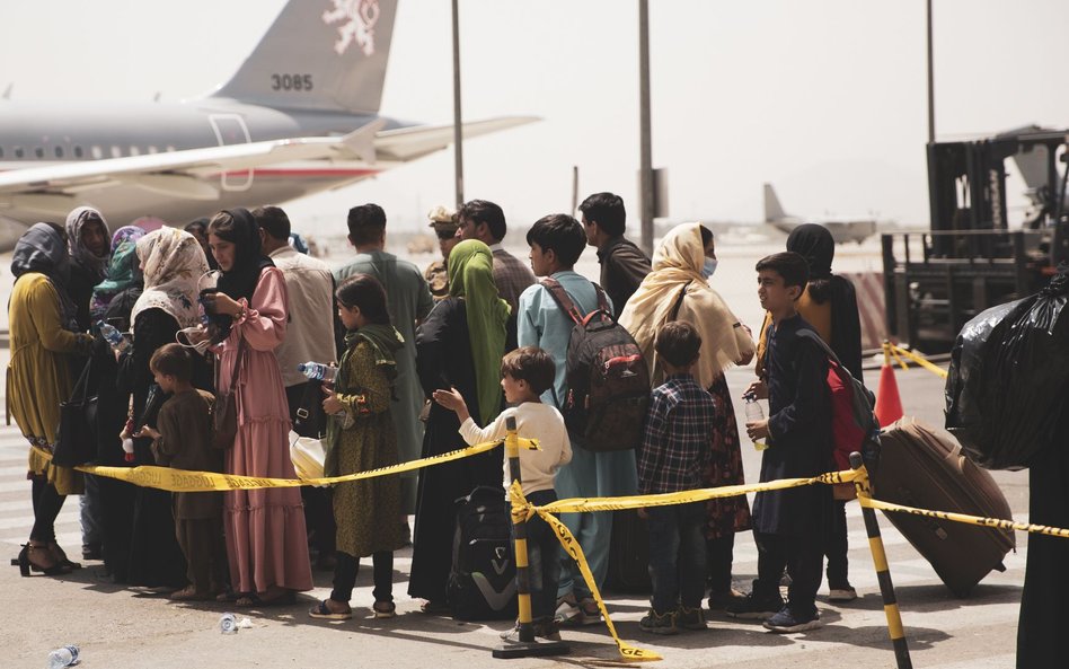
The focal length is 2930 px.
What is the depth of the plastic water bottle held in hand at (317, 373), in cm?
1389.1
